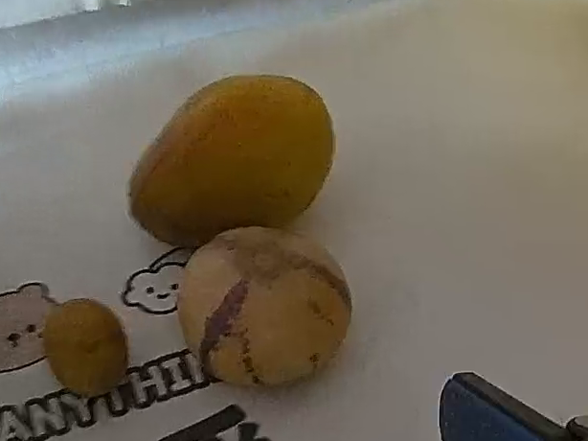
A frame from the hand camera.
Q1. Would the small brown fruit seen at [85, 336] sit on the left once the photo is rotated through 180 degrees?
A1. no

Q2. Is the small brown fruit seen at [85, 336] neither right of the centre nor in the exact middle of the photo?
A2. yes

